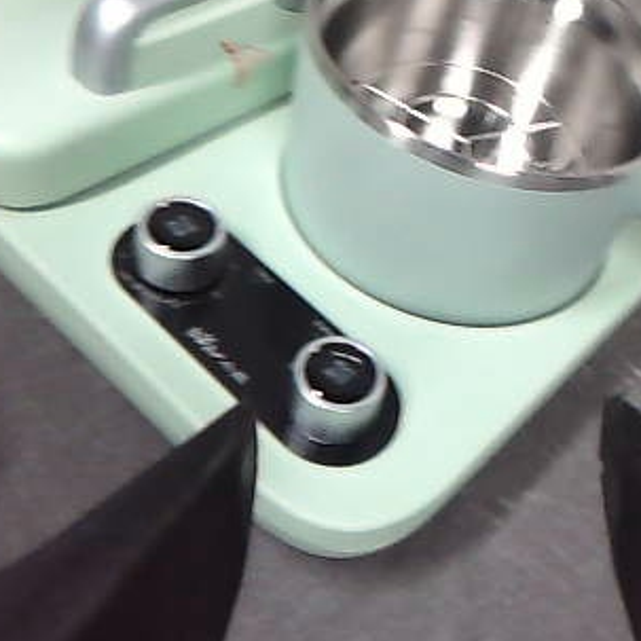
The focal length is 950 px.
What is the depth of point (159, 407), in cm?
34.0
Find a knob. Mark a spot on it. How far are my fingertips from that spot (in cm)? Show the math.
Where the fingertips would meet: at (435, 433), depth ≈ 12.3 cm
Knob: at (178, 237), depth ≈ 35.8 cm
Forward = object depth - fingertip depth = 35.8 - 12.3 = 23.5 cm
Right of the fingertips ≈ -9.4 cm
Down from the fingertips ≈ -1.7 cm
Total distance = √(forward² + right² + down²) = √(23.5² + (-9.4)² + (-1.7)²) = 25.4 cm
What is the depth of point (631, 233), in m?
0.45
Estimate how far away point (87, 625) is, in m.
0.07
